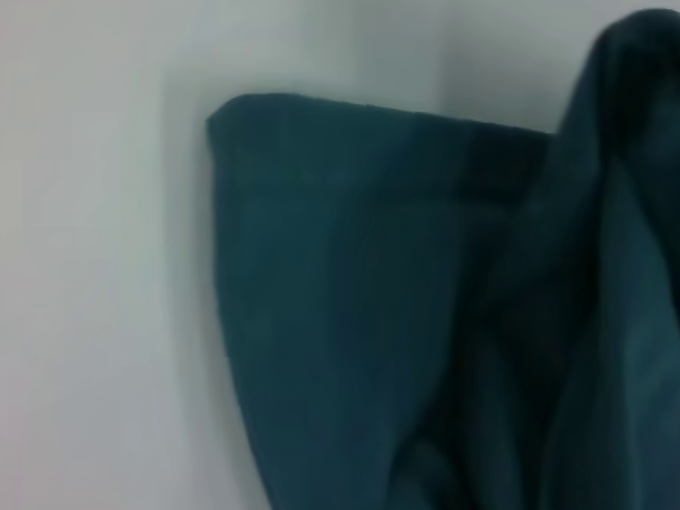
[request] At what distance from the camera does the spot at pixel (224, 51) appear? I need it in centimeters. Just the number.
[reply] 22.0
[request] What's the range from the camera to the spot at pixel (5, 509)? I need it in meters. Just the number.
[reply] 0.170
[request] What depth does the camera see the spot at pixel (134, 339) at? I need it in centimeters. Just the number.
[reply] 19.1
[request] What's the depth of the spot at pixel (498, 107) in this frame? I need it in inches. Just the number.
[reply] 10.3
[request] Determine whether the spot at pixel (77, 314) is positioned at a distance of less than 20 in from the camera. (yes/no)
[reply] Yes.
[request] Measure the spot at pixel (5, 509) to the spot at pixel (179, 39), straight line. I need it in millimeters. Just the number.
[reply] 109
